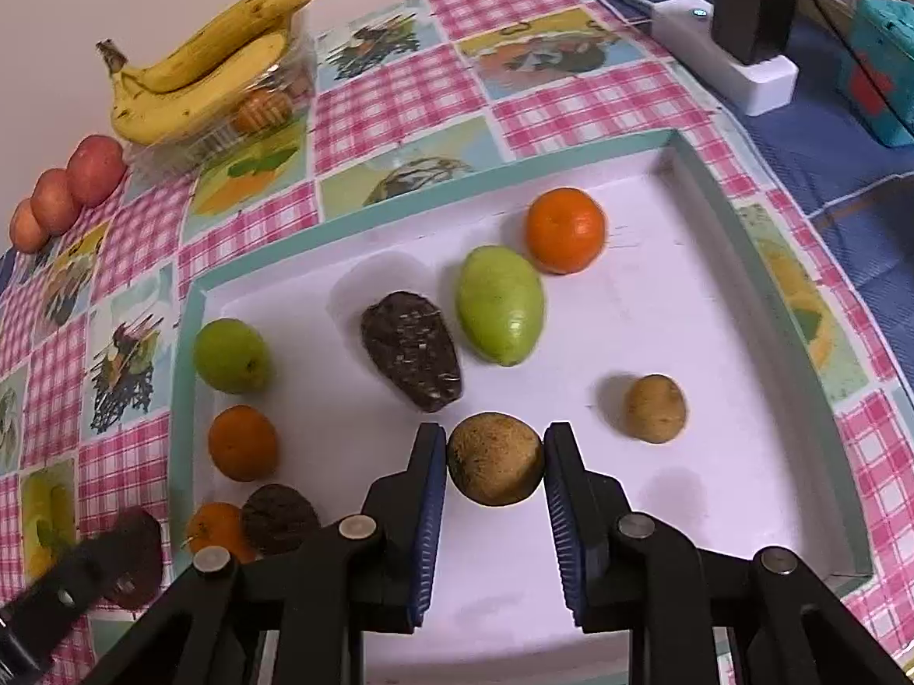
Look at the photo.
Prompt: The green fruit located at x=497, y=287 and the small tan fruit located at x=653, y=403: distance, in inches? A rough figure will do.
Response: 3 in

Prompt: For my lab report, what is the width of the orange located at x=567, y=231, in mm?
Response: 36 mm

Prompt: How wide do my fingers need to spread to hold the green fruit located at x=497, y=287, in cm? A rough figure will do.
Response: 4 cm

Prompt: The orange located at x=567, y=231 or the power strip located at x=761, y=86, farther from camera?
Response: the power strip

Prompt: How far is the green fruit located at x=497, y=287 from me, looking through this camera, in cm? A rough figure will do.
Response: 19 cm

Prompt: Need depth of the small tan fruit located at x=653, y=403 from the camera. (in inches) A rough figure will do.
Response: 7 in

